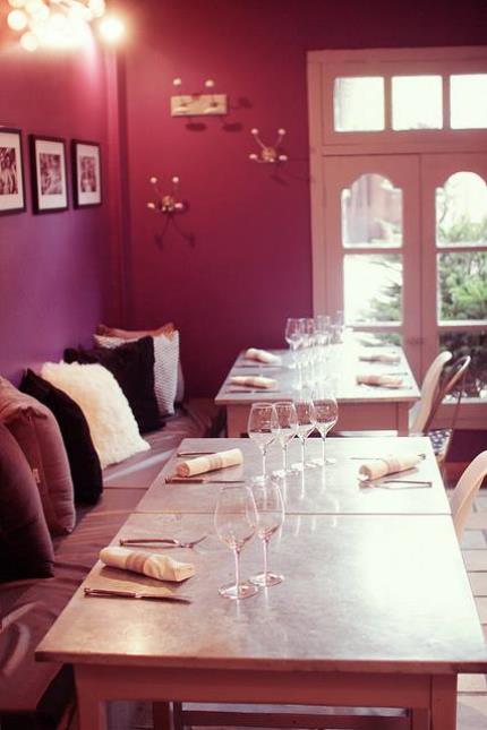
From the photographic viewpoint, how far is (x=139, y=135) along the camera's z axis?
237 inches

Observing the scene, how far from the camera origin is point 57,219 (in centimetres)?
499

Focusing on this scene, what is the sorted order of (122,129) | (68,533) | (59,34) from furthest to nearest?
(122,129) > (59,34) > (68,533)

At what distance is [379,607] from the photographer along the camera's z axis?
7.20 ft

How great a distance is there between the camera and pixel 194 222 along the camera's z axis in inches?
239

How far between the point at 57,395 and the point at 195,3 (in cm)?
273

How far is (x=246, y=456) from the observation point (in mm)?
3469

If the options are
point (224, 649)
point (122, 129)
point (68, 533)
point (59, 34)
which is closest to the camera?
point (224, 649)

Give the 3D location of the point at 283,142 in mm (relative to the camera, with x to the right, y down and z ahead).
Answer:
(219, -1215, 5934)

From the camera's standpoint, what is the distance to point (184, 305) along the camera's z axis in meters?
6.14

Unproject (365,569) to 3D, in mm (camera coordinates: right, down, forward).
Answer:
(270, 455, 2420)

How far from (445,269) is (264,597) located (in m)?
4.04

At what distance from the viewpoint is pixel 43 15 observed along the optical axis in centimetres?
442

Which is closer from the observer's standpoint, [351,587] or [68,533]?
[351,587]

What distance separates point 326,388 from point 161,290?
6.40 feet

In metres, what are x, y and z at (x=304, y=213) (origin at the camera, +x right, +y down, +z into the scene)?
(0.33, -0.84, 6.00)

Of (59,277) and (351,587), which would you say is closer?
(351,587)

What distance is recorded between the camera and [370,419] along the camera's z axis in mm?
4508

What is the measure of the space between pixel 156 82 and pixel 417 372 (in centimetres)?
216

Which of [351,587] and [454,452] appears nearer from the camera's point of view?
[351,587]

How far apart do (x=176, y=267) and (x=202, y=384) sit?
2.23 feet

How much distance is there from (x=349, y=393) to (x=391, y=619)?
2.42m

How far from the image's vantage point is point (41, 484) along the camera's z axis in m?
3.71
